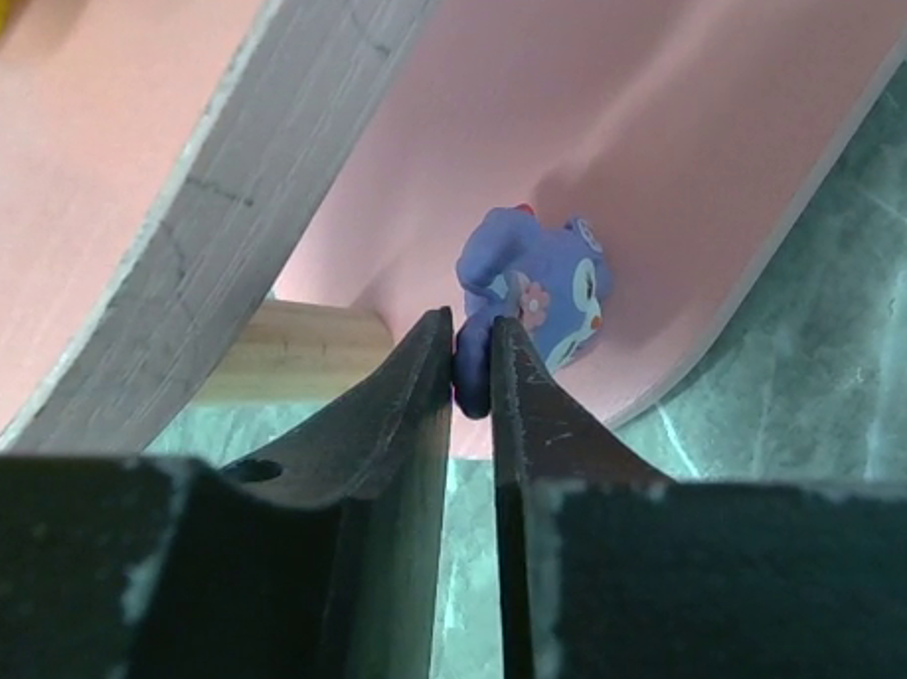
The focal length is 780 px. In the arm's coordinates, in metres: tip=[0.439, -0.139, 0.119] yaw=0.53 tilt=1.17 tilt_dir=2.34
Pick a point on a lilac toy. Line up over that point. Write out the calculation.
Lilac toy: pixel (532, 273)
Going straight down, the gripper lands at: (474, 335)
Gap right in the picture ≈ 0.007 m
Gap up in the picture ≈ 0.014 m
Picture right, in the arm's axes = (cos(yaw), sin(yaw)) = (cos(0.53), sin(0.53)) = (0.863, 0.506)
Picture up, in the arm's axes = (-sin(yaw), cos(yaw)) = (-0.506, 0.863)
Move = gap right × picture right + gap up × picture up = 0.007 × (0.863, 0.506) + 0.014 × (-0.506, 0.863) = (-0.001, 0.016) m
Target = tip + move = (0.439, -0.139) + (-0.001, 0.016) = (0.438, -0.123) m
Distance to move = √((-0.001)² + 0.016²) = 0.016 m
Lined up before the move (within 0.02 m)? 0.016 < 0.02, so yes
